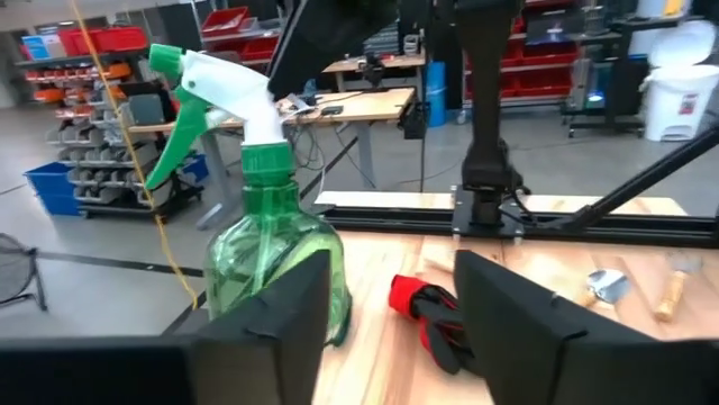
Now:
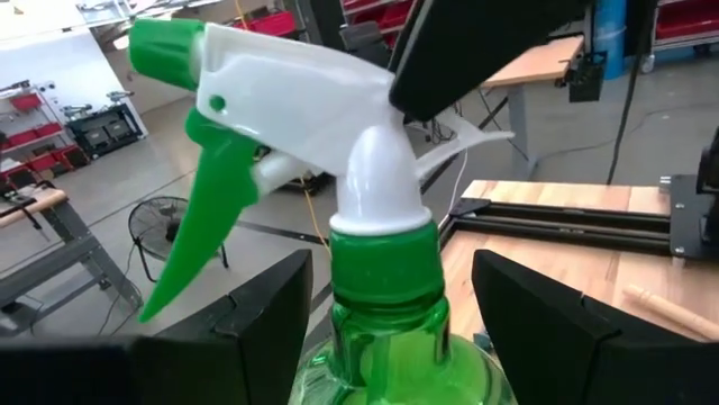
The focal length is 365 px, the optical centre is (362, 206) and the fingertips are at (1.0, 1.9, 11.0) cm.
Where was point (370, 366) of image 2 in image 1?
[261, 202]
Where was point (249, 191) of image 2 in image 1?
[203, 126]
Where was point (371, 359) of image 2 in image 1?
[262, 199]
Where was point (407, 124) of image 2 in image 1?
[276, 101]
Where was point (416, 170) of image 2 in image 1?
[279, 121]
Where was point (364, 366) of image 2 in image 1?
[259, 202]
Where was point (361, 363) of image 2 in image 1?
[258, 202]
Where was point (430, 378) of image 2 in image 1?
[286, 205]
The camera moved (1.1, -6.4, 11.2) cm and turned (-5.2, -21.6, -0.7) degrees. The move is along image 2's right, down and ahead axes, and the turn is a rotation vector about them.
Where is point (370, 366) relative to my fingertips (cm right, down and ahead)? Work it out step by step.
Match in image 1: (261, 202)
Lens distortion: small
Corrected for the turn = (261, 202) rotated by (5.2, 21.6, 0.7) degrees = (401, 169)
Parallax in y = 169 - 366 = -197 px
Pixels from centre = 169 - 206 = -37 px
Depth = (focal length · move down - pixels from centre · move ahead) / parallax = (365 · (-6.4) - (-37) · 11.2) / (-197) = (-2336 - (-414.4)) / (-197) = -1921.6 / (-197) = 9.8 cm
Right of the camera = (x - centre x) · depth / focal length = (370 - 362) · 9.8 / 365 = 0.2 cm
Down from the camera = (y - centre y) · depth / focal length = (366 - 206) · 9.8 / 365 = 4.3 cm
From the fingertips = (right, down, depth) - fingertips = (0.2, 4.3, 9.8) - (1.0, 1.9, 11.0) = (-0.8, 2.4, -1.2) cm
If I closed now, would that point be between the fingertips? no
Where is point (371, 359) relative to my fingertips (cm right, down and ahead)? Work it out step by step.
Match in image 1: (262, 199)
Lens distortion: small
Corrected for the turn = (262, 199) rotated by (5.2, 21.6, 0.7) degrees = (402, 166)
Parallax in y = 166 - 359 = -193 px
Pixels from centre = 166 - 206 = -40 px
Depth = (focal length · move down - pixels from centre · move ahead) / parallax = (365 · (-6.4) - (-40) · 11.2) / (-193) = (-2336 - (-448)) / (-193) = -1888 / (-193) = 9.8 cm
Right of the camera = (x - centre x) · depth / focal length = (371 - 362) · 9.8 / 365 = 0.2 cm
Down from the camera = (y - centre y) · depth / focal length = (359 - 206) · 9.8 / 365 = 4.1 cm
From the fingertips = (right, down, depth) - fingertips = (0.2, 4.1, 9.8) - (1.0, 1.9, 11.0) = (-0.8, 2.2, -1.2) cm
If I closed now, would that point be between the fingertips? maybe
